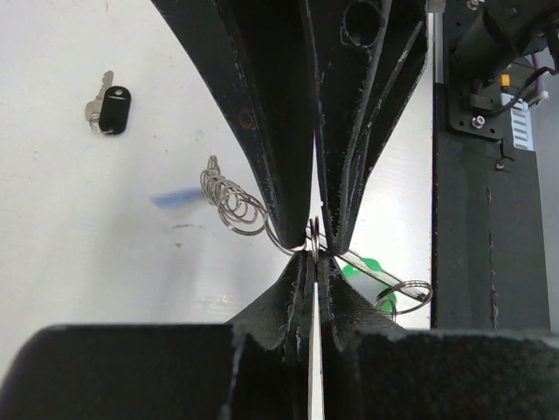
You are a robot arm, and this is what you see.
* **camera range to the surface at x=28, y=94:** 34.8 cm
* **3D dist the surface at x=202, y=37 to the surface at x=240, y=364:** 8.8 cm
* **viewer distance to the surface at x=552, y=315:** 35.7 cm
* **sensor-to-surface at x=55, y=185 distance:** 32.9 cm
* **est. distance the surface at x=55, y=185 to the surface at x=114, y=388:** 34.3 cm
